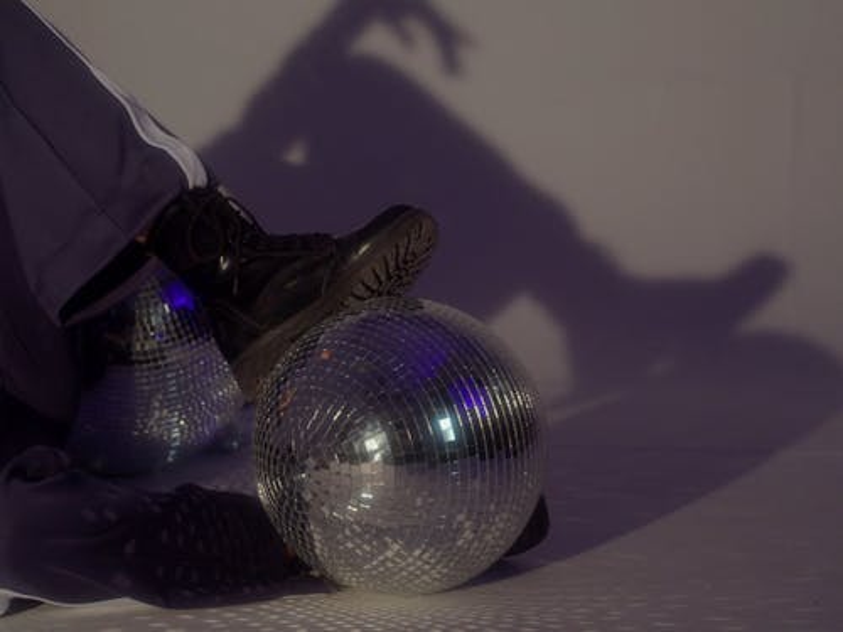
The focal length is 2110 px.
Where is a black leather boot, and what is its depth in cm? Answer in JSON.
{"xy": [282, 273], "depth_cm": 229.8}
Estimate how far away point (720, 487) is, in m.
2.324
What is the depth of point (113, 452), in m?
2.221
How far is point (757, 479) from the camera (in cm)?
236.3
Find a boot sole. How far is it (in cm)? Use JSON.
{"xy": [348, 290], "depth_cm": 225.1}
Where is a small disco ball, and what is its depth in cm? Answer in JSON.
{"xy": [400, 447], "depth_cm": 181.7}
